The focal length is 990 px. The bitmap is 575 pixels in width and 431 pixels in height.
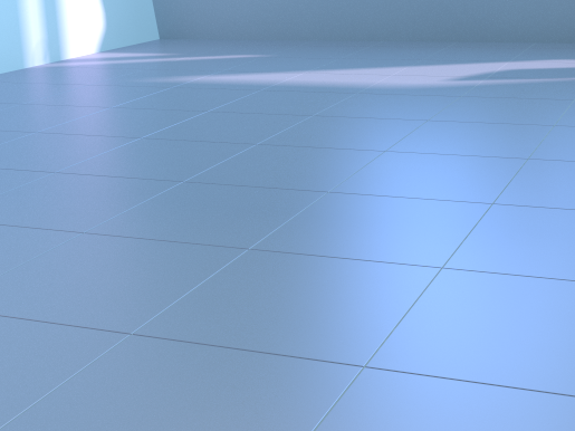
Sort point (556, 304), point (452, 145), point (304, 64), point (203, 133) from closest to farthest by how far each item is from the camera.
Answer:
point (556, 304)
point (452, 145)
point (203, 133)
point (304, 64)

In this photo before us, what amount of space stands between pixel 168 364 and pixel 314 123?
1.58 m

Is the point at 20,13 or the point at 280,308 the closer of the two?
the point at 280,308

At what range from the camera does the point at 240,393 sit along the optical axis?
124 centimetres

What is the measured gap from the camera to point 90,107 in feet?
10.6

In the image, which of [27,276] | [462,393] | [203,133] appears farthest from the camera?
[203,133]

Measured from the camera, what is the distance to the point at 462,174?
2.20m

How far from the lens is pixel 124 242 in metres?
1.84

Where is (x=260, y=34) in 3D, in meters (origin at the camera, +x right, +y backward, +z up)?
(-0.13, -4.83, 0.89)

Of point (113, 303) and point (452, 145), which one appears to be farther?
point (452, 145)

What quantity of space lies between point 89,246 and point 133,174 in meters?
0.52

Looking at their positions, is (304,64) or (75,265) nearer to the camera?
(75,265)

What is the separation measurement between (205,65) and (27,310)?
264cm

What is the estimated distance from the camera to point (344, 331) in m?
1.41

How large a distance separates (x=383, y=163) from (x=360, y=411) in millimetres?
1211

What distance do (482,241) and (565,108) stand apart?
49.5 inches

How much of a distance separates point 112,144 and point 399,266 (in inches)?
48.8

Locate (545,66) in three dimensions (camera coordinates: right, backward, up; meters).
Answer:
(0.96, -3.65, 0.56)

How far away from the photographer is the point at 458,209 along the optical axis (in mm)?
1950

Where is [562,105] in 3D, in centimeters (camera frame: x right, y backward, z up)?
(82, -292, 33)

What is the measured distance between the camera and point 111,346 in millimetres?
1399

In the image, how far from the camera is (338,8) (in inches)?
182

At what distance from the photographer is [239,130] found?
278cm
